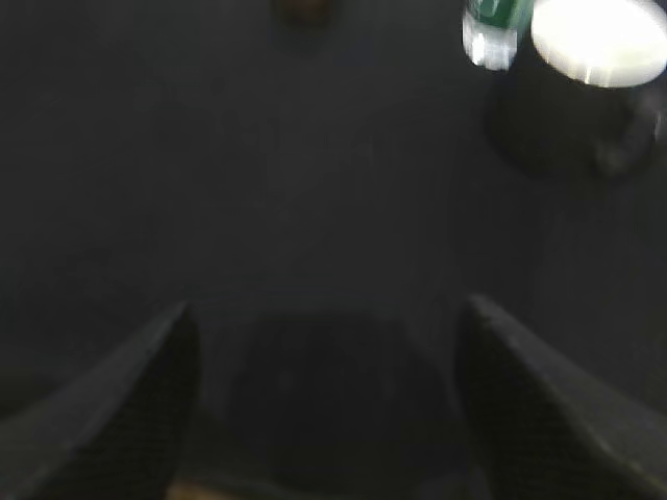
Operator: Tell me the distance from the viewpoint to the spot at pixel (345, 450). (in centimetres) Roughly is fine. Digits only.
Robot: 21
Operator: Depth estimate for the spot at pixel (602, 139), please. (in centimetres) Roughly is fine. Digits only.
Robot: 26
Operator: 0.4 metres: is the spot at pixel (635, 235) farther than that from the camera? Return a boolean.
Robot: false
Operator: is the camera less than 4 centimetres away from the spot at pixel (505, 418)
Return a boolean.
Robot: false
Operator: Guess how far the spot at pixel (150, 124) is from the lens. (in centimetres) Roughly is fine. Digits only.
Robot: 30
